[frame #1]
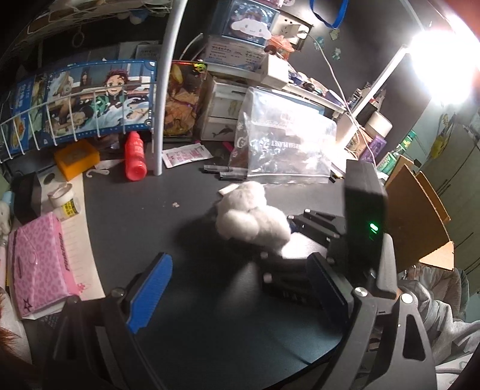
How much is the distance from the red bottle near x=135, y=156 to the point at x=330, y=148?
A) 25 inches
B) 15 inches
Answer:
B
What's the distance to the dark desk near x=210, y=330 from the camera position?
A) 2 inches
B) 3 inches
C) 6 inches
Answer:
C
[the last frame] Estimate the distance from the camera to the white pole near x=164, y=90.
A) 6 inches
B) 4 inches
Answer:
A
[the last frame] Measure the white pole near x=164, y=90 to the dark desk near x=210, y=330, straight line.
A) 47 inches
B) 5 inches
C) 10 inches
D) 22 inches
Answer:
C
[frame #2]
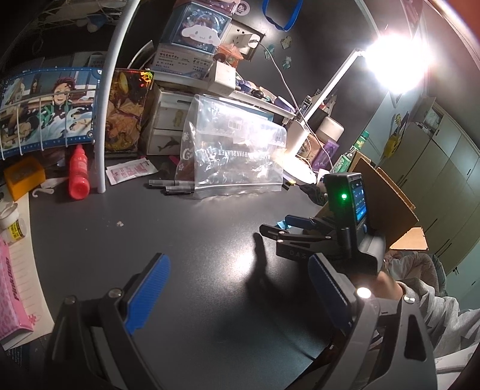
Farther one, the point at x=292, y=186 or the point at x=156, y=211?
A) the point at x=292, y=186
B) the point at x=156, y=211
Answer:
A
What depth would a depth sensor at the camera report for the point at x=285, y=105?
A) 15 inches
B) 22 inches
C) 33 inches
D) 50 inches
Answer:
A
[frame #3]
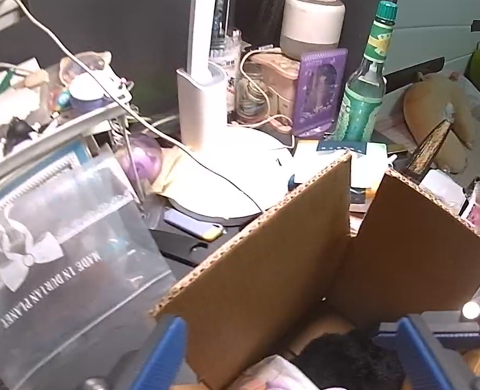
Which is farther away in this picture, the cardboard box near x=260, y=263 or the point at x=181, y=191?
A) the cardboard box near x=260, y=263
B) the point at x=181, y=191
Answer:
B
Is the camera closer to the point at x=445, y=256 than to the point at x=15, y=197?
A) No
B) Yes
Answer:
B
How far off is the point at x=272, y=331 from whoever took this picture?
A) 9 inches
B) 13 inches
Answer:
A
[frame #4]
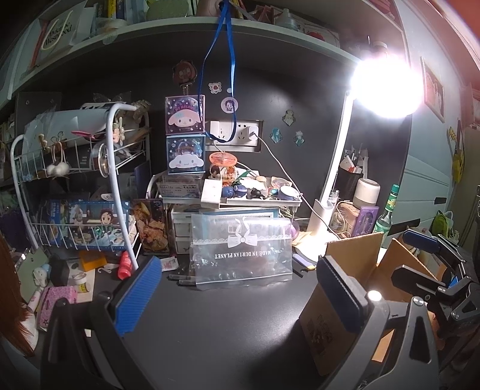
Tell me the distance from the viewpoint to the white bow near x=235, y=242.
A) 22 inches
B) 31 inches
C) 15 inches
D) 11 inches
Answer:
C
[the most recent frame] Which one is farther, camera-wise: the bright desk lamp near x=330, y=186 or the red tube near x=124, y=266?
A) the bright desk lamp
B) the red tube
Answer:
A
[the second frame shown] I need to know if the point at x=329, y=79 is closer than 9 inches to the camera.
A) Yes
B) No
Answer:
B
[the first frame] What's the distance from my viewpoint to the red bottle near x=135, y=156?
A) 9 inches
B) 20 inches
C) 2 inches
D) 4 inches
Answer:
A
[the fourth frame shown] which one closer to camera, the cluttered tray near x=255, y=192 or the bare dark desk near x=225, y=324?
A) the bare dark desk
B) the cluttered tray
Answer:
A
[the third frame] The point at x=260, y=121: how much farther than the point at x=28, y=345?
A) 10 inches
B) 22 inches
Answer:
A
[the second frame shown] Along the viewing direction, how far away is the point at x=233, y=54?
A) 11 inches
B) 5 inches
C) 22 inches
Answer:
A
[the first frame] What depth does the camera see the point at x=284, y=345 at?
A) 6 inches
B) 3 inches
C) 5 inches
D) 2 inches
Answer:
A
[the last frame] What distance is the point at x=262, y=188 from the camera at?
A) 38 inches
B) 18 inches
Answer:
B
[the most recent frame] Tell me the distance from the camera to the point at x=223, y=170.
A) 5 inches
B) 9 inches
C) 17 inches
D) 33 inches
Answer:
C
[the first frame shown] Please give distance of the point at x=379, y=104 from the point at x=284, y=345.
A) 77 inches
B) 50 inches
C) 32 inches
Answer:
C
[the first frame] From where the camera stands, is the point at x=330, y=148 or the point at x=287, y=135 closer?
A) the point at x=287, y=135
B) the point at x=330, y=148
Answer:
A
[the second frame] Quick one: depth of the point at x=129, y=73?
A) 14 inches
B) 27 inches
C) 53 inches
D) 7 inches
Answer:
D
